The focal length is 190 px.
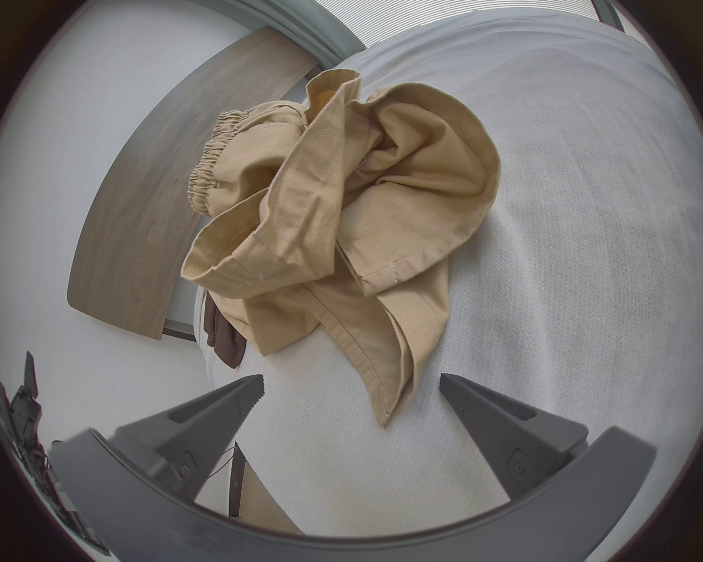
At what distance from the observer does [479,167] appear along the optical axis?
0.081 meters

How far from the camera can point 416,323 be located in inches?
3.53

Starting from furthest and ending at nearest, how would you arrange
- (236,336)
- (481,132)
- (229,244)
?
(236,336) > (229,244) > (481,132)

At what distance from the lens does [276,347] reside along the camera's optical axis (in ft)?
0.534

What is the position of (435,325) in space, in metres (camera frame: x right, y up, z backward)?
(0.044, -0.023, -0.093)

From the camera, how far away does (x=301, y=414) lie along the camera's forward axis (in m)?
0.137

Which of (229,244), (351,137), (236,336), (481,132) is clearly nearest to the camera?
(481,132)

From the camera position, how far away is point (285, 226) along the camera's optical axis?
80 millimetres

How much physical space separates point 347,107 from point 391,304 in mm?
110

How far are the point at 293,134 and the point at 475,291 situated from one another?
0.156 metres

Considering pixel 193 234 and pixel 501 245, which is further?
pixel 193 234

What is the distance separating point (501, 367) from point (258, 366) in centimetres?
22.4

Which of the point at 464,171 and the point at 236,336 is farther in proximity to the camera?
the point at 236,336

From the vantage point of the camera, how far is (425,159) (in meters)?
0.099

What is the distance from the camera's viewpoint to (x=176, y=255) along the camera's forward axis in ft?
1.570

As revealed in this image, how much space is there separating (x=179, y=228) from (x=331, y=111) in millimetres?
681

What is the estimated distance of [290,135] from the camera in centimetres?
11.0

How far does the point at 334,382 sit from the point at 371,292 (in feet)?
0.250

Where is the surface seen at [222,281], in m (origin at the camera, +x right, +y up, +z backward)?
(-0.064, 0.000, -0.085)

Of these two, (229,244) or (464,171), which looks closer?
(464,171)

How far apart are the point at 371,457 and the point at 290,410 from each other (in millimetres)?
86

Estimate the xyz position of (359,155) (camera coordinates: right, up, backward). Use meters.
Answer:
(0.005, 0.075, -0.100)

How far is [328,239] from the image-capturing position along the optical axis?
9.3cm
